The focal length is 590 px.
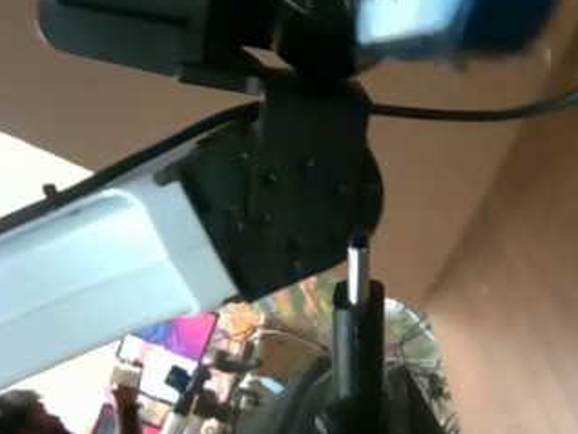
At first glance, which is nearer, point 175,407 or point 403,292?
point 403,292

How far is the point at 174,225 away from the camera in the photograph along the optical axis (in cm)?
21.3

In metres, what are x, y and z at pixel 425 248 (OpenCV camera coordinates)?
(0.197, 0.046, 0.834)

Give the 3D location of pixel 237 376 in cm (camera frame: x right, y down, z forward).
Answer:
(-17.9, 59.3, 231.3)

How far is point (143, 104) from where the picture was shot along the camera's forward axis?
0.79 meters

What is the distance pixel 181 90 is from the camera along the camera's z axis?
2.539ft

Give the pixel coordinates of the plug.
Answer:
(360, 267)

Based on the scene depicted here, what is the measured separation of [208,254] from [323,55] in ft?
0.27

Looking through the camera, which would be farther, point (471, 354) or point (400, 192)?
point (400, 192)

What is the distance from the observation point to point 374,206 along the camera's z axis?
0.686ft

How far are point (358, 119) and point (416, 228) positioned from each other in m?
0.65

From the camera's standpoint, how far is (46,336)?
236mm

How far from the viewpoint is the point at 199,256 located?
216 millimetres

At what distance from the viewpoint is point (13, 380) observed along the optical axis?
9.57 inches

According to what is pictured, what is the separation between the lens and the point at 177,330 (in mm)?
2558

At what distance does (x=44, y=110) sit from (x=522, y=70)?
62.2 centimetres

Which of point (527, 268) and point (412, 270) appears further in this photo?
point (412, 270)

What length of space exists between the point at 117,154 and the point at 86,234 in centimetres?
61.8
